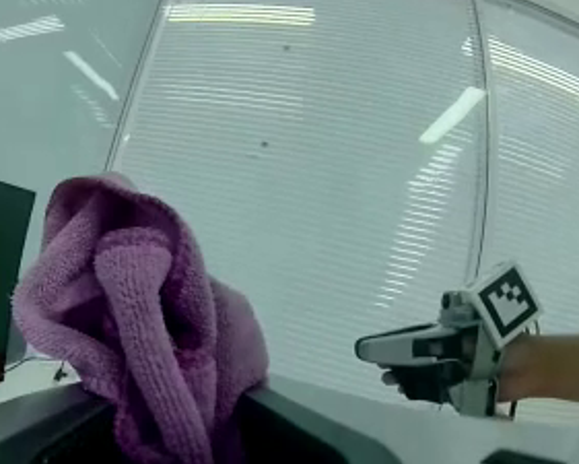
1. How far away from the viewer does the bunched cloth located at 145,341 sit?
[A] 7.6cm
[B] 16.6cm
A
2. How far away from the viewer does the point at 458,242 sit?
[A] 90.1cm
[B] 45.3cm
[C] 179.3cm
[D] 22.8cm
A
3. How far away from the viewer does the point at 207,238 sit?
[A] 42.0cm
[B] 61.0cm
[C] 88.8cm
C
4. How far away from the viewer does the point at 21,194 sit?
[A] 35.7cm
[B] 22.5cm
A
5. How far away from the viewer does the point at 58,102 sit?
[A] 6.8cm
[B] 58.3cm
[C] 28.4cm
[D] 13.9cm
B
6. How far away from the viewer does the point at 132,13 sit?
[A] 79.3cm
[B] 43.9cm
A
